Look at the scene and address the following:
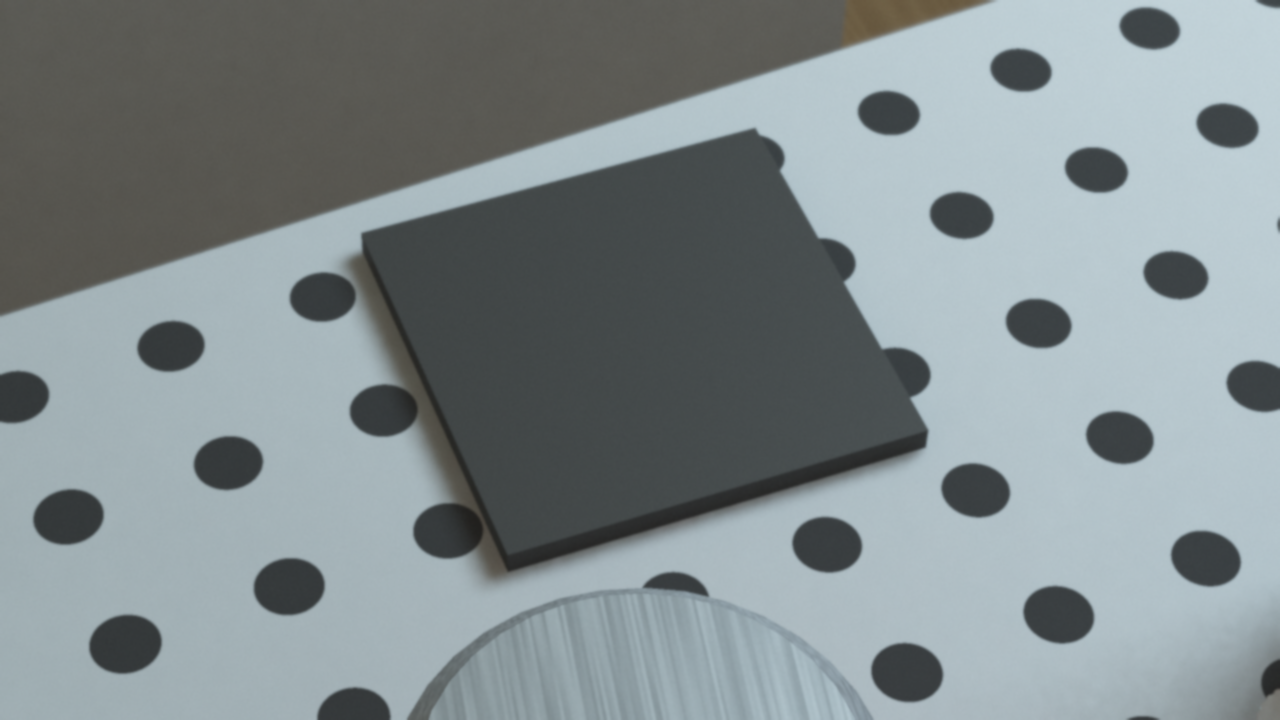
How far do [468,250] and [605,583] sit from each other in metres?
0.09

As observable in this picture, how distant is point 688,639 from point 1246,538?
0.19 metres

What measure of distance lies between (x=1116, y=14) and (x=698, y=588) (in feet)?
0.61

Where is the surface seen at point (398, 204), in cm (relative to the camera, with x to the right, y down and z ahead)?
(-5.1, -3.3, 70.0)

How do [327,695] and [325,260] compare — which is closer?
[327,695]

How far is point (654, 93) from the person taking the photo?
1.04 meters

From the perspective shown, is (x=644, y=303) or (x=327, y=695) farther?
(x=644, y=303)

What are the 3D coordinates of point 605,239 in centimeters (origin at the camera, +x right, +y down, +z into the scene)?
(-0.7, -2.5, 68.8)

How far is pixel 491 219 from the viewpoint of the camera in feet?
2.27

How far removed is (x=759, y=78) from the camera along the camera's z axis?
2.386ft

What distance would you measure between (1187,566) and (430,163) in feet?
1.40

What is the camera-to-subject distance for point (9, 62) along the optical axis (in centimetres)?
91.6

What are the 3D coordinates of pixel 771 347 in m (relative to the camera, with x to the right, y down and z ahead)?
(0.027, -0.003, 0.670)

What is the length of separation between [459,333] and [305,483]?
46 millimetres

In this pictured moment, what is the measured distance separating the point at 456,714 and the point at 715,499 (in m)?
0.17

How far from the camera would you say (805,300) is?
0.68 meters

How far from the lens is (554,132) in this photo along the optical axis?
3.405ft

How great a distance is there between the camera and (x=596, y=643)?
0.49 metres

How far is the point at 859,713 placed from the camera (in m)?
0.49

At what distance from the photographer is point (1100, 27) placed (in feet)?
2.43
